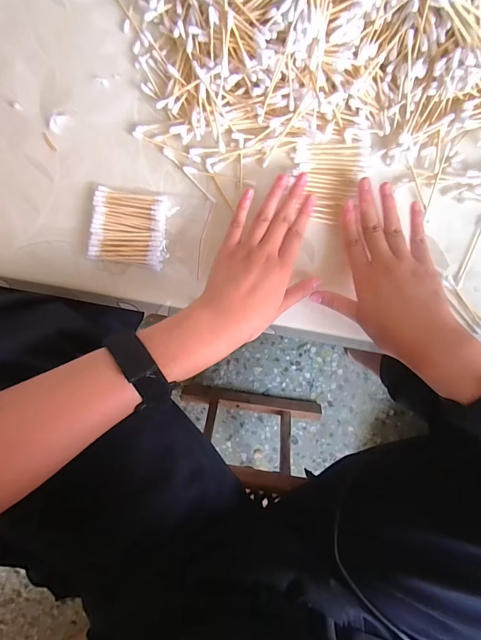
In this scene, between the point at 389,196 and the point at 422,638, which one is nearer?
the point at 389,196

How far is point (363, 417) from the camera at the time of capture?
76.6cm

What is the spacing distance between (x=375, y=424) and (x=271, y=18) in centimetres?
73.6

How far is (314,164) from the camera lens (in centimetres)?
32.8

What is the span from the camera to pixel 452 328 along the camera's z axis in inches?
10.28

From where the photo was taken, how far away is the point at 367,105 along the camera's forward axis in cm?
31.2

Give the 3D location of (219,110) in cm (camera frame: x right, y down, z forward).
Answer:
(-1.9, -19.2, 31.4)

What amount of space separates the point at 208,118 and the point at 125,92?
88 mm

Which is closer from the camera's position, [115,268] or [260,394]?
[115,268]

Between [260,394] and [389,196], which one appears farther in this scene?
[260,394]

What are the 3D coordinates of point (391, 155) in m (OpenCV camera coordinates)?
(0.140, -0.152, 0.319)

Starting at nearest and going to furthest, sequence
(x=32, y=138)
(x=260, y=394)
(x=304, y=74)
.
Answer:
(x=304, y=74), (x=32, y=138), (x=260, y=394)

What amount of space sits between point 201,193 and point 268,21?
0.143 metres

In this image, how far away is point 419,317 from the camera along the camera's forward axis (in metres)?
0.271

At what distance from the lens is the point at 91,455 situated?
34.6 centimetres

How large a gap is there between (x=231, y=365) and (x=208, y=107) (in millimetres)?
550

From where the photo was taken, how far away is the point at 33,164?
1.103ft

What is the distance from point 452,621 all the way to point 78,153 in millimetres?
559

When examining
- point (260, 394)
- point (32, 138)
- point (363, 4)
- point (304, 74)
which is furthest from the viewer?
point (260, 394)

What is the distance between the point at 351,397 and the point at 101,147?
2.186 feet

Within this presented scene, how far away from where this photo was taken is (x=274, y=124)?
0.309m

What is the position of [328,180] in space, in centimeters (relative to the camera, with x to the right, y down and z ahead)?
(8.3, -13.2, 32.6)

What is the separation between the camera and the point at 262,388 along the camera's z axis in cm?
77.4
